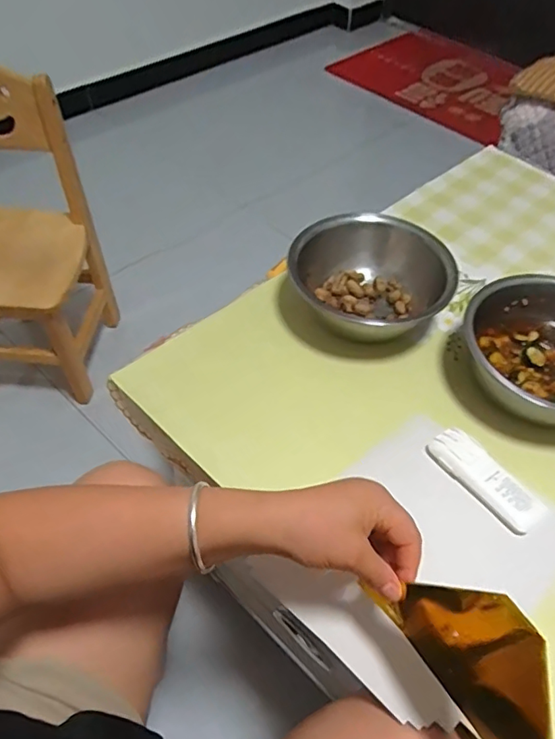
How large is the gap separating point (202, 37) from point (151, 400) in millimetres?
2435

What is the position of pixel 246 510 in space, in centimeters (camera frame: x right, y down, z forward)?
(-2.1, 9.9, 35.3)

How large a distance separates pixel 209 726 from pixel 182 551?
1.930 feet

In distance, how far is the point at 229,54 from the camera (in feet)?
7.55

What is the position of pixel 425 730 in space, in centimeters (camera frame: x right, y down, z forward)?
(11.5, 28.2, 36.6)

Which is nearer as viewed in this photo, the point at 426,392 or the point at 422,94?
the point at 426,392

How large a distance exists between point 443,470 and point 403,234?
0.936 ft

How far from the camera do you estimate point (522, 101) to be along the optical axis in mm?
1357

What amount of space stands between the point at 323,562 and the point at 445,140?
1871 millimetres

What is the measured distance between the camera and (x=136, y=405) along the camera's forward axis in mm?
591

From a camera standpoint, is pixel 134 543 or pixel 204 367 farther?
pixel 204 367

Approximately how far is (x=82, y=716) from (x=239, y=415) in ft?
1.13

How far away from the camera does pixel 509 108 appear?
4.529 feet

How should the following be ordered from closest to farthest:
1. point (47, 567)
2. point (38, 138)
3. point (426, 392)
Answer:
1. point (47, 567)
2. point (426, 392)
3. point (38, 138)

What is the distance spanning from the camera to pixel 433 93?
2402 mm

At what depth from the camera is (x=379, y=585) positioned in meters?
0.36

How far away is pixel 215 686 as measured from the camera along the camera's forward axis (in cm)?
79.3

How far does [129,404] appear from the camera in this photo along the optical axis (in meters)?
0.60

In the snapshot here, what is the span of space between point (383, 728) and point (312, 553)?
175 millimetres

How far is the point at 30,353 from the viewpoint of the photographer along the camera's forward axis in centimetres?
106.3

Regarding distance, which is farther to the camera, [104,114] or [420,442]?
[104,114]

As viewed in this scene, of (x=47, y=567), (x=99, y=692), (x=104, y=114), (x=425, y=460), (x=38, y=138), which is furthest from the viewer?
(x=104, y=114)

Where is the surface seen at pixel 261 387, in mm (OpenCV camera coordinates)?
(-19, 27, 631)
